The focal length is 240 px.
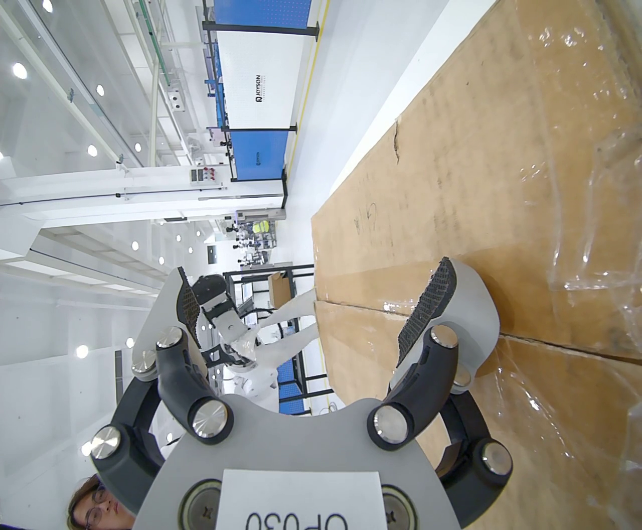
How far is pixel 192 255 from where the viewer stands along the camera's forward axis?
5.833 m

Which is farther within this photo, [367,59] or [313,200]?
[313,200]

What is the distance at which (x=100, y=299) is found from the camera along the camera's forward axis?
4.656m

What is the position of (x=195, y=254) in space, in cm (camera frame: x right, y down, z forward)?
(-280.9, -4.6, 585.1)

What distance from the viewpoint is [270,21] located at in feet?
7.233

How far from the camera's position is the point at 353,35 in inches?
65.81

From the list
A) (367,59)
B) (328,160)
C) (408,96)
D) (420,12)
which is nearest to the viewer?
(408,96)

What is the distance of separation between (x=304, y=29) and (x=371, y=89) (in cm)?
147.5

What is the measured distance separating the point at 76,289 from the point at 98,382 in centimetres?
183.8

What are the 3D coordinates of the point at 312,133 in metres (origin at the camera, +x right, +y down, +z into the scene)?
(0.024, -1.459, 2.821)

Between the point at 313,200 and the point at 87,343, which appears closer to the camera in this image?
the point at 313,200

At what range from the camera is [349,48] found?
5.726 ft

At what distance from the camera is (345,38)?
1.785 m

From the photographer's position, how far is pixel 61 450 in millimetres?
3369

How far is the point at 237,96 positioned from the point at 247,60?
460 mm

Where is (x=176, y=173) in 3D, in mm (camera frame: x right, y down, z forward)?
(-1882, -1154, 3334)

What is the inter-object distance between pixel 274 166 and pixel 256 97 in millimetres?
1292

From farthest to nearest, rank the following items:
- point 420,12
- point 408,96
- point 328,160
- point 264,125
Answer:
1. point 264,125
2. point 328,160
3. point 420,12
4. point 408,96

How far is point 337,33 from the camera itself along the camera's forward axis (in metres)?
1.897

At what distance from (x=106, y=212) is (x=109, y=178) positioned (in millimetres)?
457

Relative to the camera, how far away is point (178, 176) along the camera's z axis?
3330 mm

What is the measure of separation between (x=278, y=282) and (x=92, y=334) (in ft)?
16.874

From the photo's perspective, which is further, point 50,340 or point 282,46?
point 50,340
